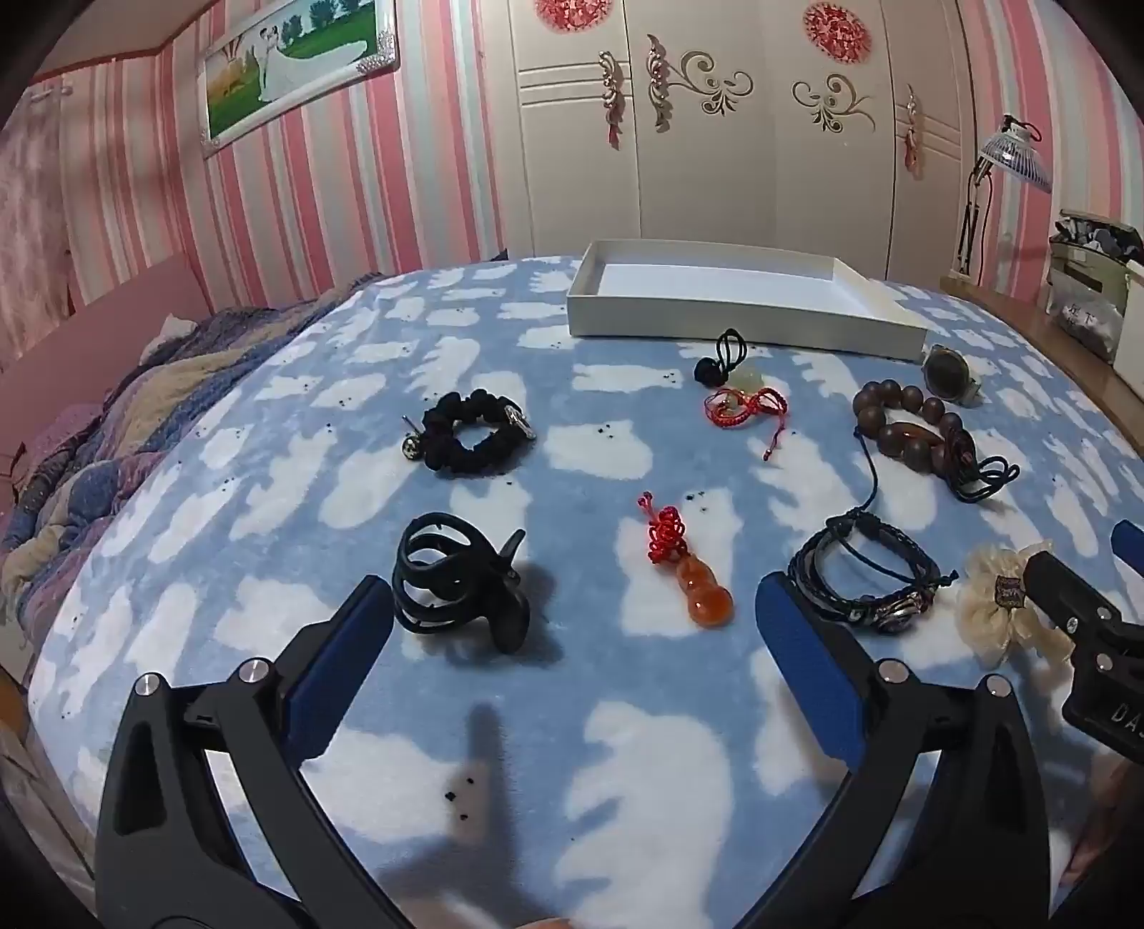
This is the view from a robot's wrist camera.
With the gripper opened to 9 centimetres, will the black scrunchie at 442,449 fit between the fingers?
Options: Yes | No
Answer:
Yes
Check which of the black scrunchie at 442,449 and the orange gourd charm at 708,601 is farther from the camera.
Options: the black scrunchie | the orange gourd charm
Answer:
the black scrunchie
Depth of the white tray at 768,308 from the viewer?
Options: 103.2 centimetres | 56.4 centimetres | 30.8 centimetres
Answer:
30.8 centimetres
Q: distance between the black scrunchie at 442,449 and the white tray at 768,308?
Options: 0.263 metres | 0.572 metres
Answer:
0.263 metres
